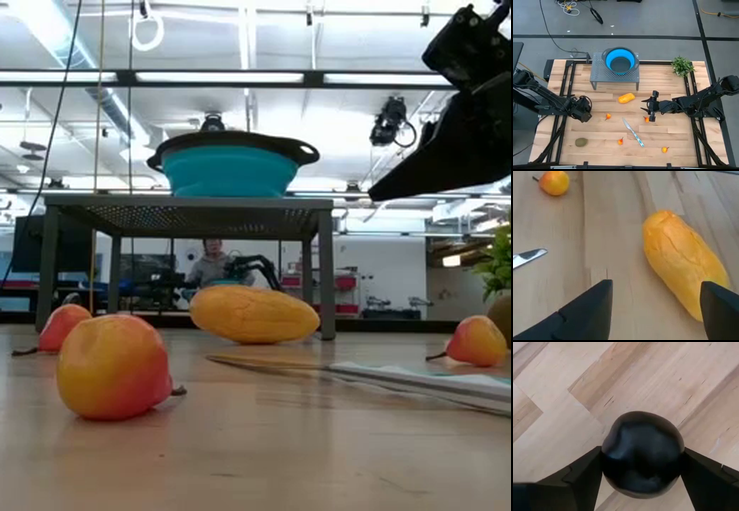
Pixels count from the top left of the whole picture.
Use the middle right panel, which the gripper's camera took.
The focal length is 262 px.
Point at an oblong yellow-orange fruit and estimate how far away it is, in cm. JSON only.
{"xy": [685, 263], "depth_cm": 23.3}
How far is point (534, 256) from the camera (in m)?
0.249
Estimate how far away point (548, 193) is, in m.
0.304
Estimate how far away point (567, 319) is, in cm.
7.0
